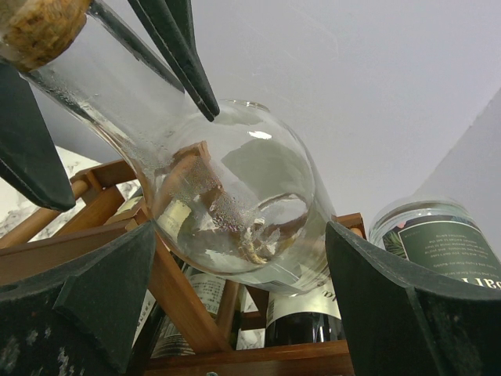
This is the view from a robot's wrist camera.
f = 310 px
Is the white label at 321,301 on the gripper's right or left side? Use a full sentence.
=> Relative to the end effector, the white label at 321,301 falls on the right.
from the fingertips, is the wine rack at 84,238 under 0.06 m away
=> No.
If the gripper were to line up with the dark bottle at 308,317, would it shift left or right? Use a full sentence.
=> The lateral correction needed for the dark bottle at 308,317 is to the right.
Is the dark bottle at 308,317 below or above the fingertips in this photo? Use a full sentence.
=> The dark bottle at 308,317 appears below the fingertips in the photo.
